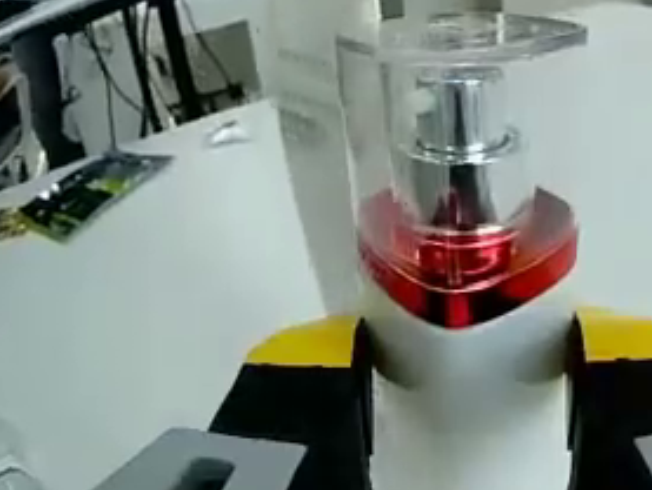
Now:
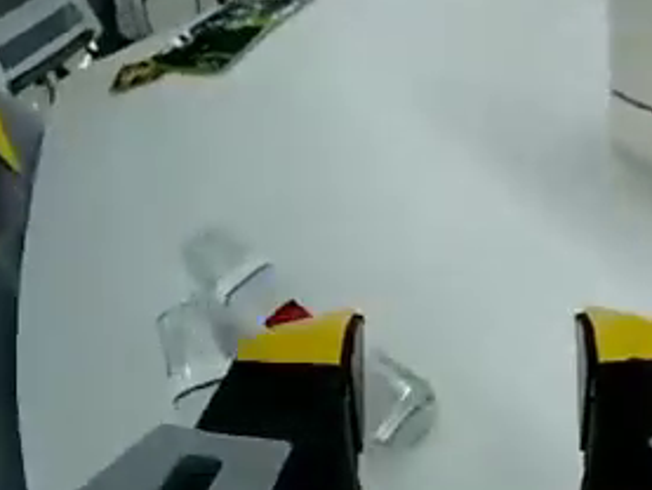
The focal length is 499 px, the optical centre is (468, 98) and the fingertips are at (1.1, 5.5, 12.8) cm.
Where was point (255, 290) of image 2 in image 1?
[0, 489]
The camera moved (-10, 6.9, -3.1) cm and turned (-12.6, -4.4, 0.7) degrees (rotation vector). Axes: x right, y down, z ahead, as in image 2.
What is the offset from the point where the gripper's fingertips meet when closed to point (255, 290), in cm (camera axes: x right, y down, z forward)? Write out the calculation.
Same point in image 1: (0, 489)
Lens distortion: too large to triangulate
Estimated depth ≈ 15.6 cm
Right of the camera ≈ -7.6 cm
Down from the camera ≈ 6.8 cm
From the fingertips = (right, down, depth) − fingertips = (-7.6, 6.8, 15.6) − (1.1, 5.5, 12.8) = (-8.7, 1.3, 2.8) cm
Between the fingers? no
